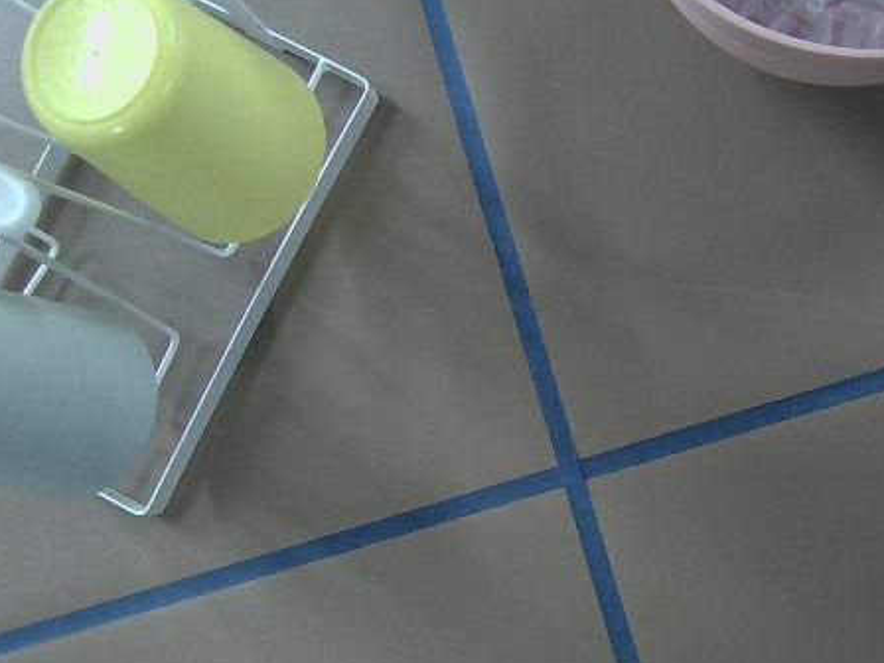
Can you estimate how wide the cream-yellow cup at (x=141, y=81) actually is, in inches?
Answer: 2.4 in
